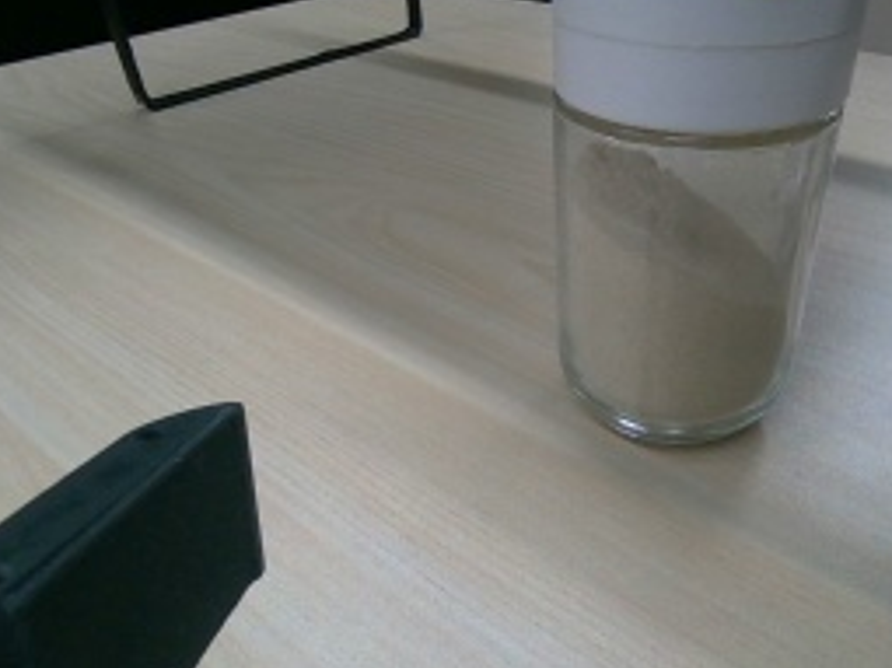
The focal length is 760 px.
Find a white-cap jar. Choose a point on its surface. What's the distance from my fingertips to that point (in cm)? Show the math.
Where the fingertips would meet: pixel (611, 418), depth ~ 11.2 cm
White-cap jar: pixel (704, 36), depth ~ 11.3 cm
Ahead = object depth - fingertip depth = 11.3 - 11.2 = 0.1 cm
Right of the fingertips ~ 1.4 cm
Down from the fingertips ~ -5.7 cm
Total distance = sqrt(ahead**2 + right**2 + down**2) = sqrt(0.1**2 + 1.4**2 + (-5.7)**2) = 5.9 cm
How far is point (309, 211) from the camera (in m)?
0.253
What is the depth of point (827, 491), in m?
0.150
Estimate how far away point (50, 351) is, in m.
0.192
